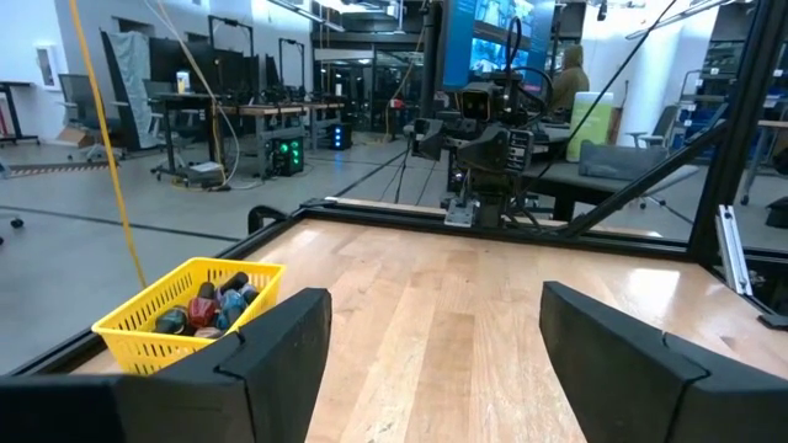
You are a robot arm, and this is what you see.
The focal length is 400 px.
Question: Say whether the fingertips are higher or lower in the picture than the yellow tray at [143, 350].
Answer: Higher.

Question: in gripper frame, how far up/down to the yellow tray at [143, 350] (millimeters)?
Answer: Down: 149 millimeters.

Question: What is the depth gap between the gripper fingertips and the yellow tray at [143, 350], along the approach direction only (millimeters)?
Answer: 170 millimeters.

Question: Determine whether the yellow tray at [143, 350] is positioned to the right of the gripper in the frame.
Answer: No.

